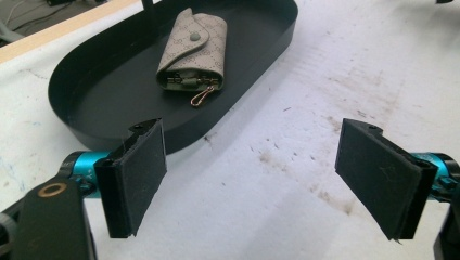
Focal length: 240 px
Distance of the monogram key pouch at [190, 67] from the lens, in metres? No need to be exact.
0.21 metres

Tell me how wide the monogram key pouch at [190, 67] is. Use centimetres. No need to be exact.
6 centimetres

